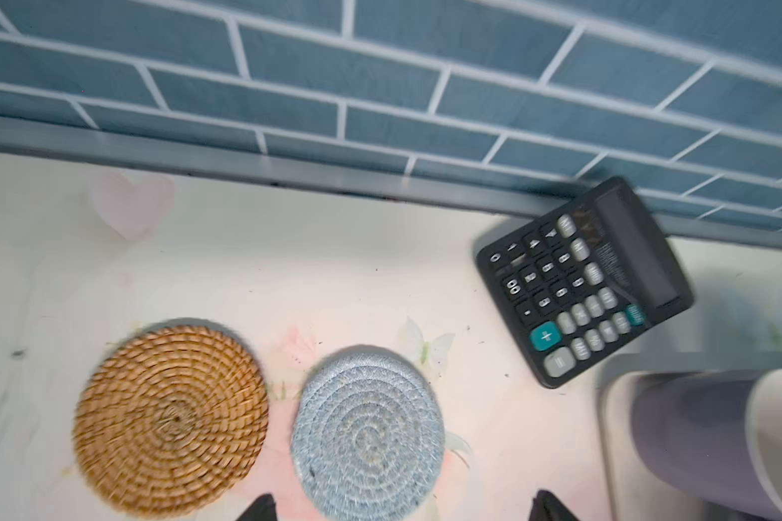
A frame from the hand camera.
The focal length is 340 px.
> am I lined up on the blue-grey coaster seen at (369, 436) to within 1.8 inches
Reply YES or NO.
NO
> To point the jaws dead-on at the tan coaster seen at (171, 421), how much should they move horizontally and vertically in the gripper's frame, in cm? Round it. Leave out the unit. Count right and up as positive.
-14, -6
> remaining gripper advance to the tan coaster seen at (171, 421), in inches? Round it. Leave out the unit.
4
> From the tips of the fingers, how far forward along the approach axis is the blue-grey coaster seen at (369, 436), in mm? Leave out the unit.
108
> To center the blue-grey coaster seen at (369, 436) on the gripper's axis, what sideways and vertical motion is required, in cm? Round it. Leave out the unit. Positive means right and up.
-2, -9
